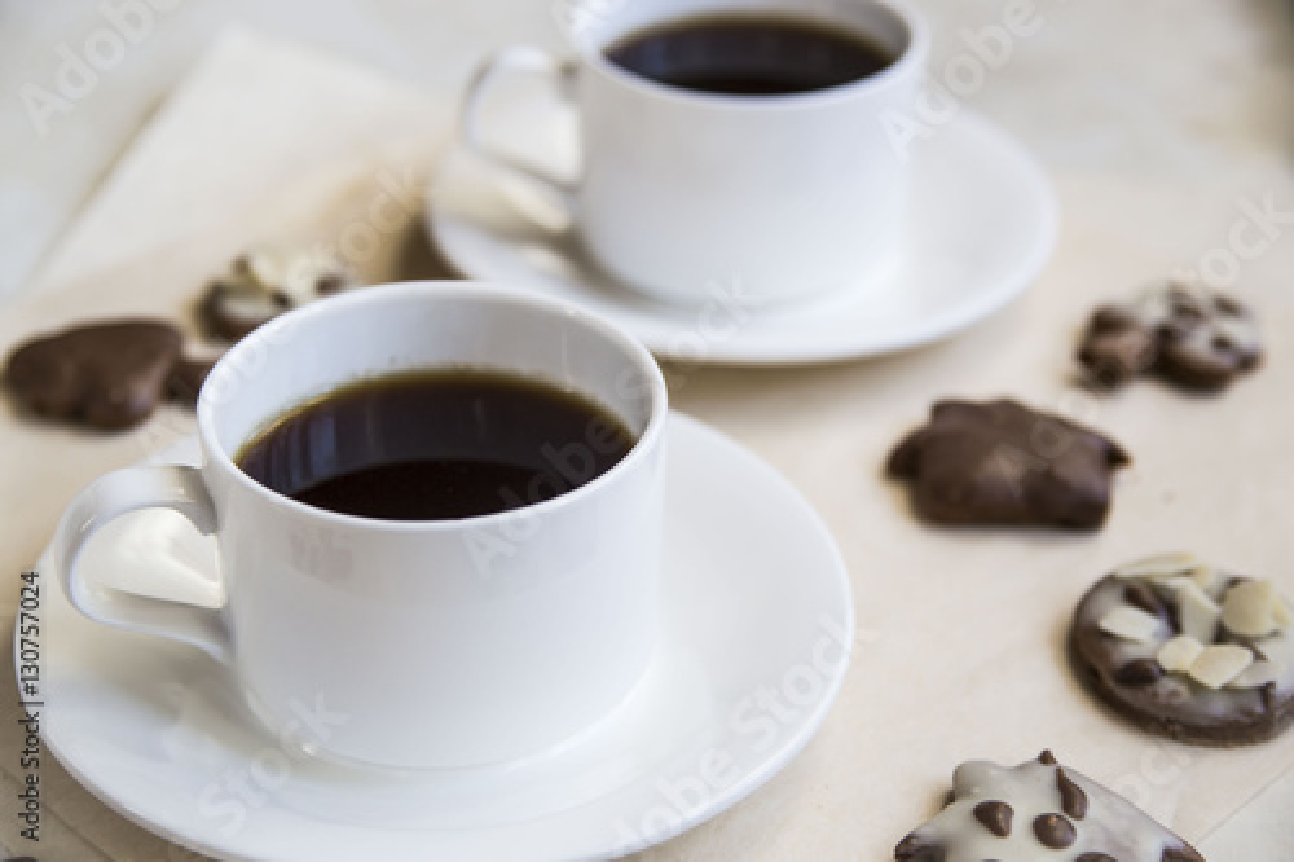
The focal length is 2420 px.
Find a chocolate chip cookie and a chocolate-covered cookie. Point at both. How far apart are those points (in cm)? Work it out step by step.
Chocolate chip cookie: pixel (1039, 821), depth ≈ 40.5 cm
Chocolate-covered cookie: pixel (1008, 467), depth ≈ 49.6 cm
Offset across the image ≈ 5.9 cm
Depth offset = 49.6 − 40.5 = 9.1 cm
Distance = √(offset across the image² + depth offset²) = √(5.9² + 9.1²) = 10.8 cm
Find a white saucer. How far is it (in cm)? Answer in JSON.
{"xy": [498, 811], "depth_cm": 39.9}
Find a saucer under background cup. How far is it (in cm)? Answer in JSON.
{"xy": [914, 301], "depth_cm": 55.9}
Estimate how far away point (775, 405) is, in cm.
53.8
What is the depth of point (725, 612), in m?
0.443
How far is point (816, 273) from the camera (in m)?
0.552
